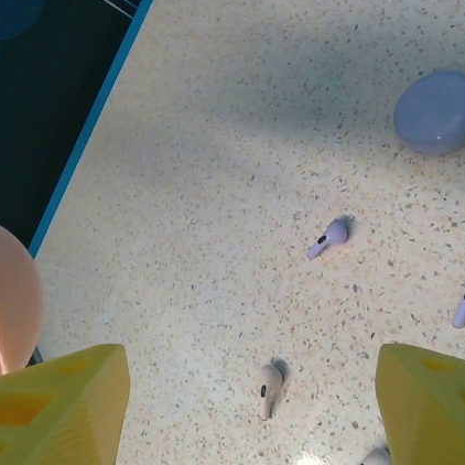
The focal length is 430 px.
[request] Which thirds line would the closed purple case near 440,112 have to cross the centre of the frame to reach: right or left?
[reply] left
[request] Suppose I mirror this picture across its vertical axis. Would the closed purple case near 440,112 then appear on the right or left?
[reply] left
